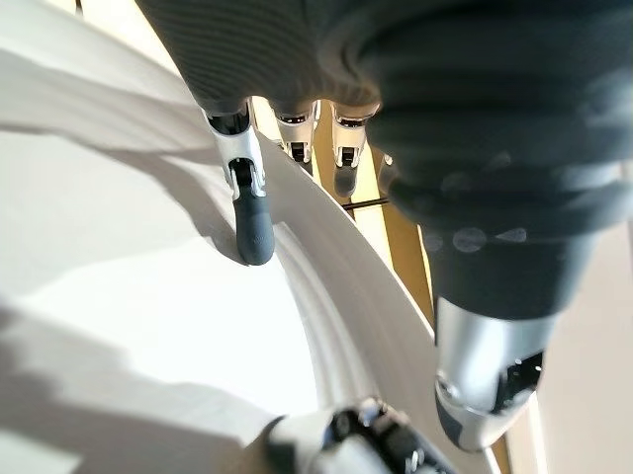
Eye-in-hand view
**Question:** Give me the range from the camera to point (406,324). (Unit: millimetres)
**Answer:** ~138 mm

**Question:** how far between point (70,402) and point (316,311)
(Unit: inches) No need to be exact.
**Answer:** ~4 in

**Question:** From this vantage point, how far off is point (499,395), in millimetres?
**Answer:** ~78 mm

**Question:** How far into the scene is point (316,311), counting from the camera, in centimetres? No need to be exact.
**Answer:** ~15 cm

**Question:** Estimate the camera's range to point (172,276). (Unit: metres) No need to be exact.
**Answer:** ~0.12 m

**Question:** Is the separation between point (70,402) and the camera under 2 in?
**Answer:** No

